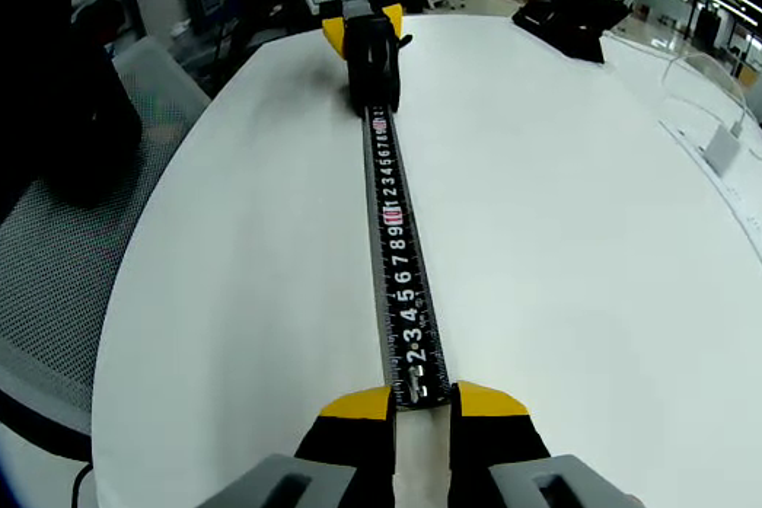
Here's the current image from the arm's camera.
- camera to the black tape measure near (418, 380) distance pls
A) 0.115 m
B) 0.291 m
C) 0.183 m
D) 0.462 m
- A)
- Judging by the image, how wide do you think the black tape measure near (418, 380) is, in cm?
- 2.5 cm.
